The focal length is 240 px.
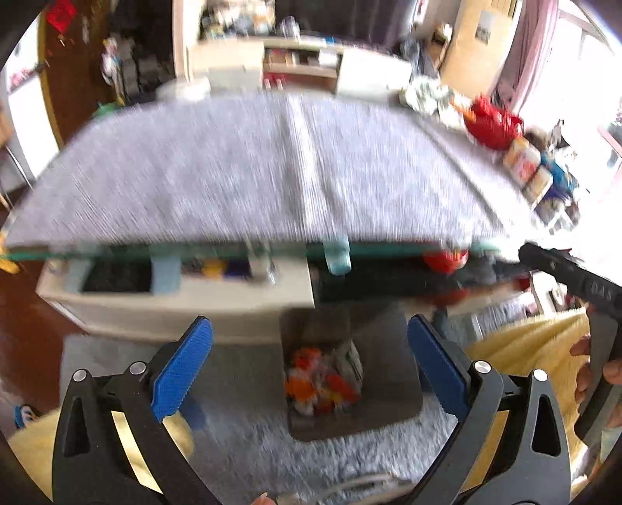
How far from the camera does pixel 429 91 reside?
52.14 inches

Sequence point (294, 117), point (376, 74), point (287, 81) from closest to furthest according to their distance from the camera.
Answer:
point (294, 117) < point (376, 74) < point (287, 81)

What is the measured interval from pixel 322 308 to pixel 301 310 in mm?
30

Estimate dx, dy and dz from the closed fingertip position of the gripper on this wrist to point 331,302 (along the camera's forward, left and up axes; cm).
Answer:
(23.4, -3.1, -4.6)

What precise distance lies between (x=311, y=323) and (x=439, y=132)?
519 mm

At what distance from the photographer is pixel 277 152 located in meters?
0.288

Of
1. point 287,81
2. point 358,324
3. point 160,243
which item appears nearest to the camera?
point 160,243

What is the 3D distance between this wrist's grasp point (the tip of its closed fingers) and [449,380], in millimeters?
82

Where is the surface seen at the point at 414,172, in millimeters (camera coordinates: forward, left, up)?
(314, -150, 113)

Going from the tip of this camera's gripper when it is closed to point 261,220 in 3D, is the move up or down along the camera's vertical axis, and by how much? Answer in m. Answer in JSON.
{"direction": "up", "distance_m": 0.062}

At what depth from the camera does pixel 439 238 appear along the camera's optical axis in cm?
23.6

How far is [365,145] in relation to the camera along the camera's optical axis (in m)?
0.339

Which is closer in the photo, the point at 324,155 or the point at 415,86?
the point at 324,155

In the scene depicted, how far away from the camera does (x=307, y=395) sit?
1.367 feet

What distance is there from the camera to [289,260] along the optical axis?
1.274 ft

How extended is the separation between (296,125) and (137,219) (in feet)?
0.894

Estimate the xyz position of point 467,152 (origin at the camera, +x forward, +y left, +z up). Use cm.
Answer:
(44.0, -36.6, 23.1)

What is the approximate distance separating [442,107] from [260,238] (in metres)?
1.799

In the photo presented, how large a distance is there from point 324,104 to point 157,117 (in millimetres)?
343

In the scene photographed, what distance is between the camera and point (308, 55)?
1248 millimetres

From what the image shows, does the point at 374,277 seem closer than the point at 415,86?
Yes

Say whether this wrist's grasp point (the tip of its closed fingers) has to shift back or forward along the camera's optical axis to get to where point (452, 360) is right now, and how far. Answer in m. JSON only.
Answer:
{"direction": "back", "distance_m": 0.062}

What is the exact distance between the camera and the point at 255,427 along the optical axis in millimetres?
389

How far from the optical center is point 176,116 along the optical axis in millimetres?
343

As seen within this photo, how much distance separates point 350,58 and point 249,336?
161.7 centimetres

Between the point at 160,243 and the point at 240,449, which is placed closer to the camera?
the point at 160,243

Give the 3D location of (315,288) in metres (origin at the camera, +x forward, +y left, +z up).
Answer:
(0.374, -0.007, -0.061)
